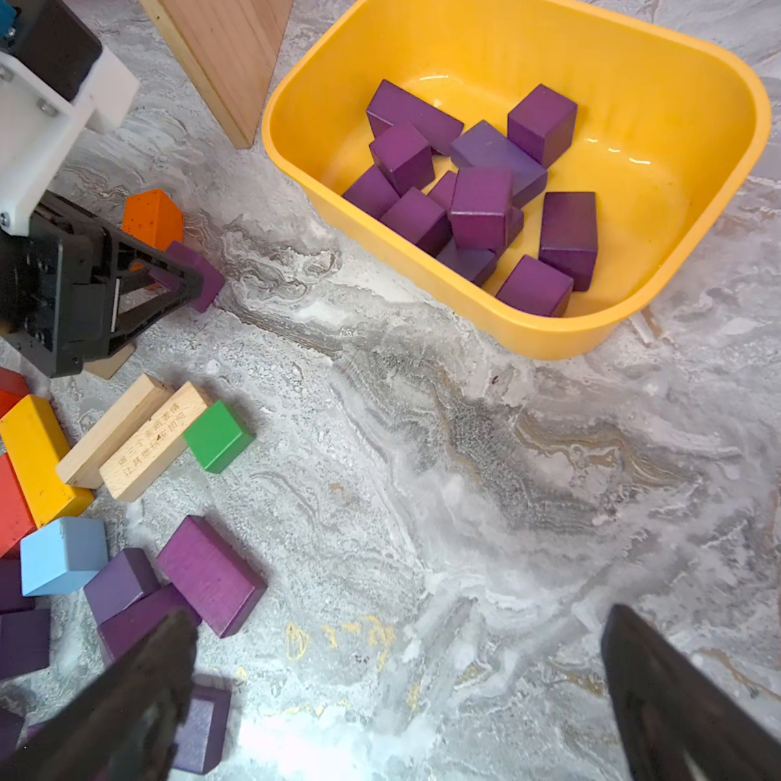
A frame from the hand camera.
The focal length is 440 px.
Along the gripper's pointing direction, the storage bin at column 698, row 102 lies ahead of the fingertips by 19.8 centimeters.
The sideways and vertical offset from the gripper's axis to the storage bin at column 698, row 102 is 15.4 centimeters to the right and 10.7 centimeters up.
